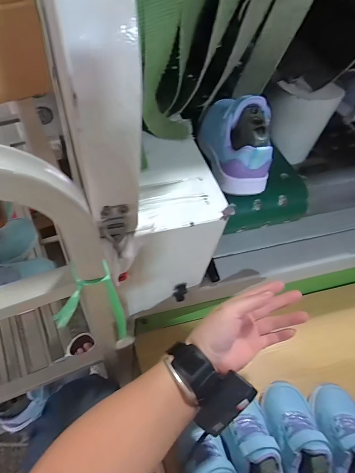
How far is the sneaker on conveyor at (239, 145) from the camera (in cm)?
37.8
